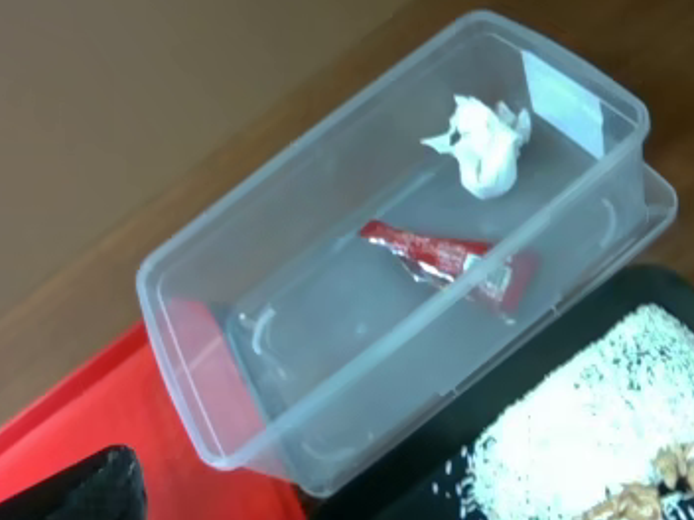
Depth comparison between the surface at (103, 229) and the surface at (338, 215): which is farther?
a) the surface at (338, 215)
b) the surface at (103, 229)
b)
distance from camera to the surface at (466, 310)?
a) 724 millimeters
b) 356 millimeters
b)
Estimate how far the surface at (338, 215) lies from the surface at (647, 231) in the physical scene.
a) 236 millimeters
b) 167 millimeters
c) 118 millimeters
d) 333 millimeters
a)
Given the surface at (16, 375) and the surface at (647, 231), return the one closer to the camera.
a) the surface at (16, 375)
b) the surface at (647, 231)
b)
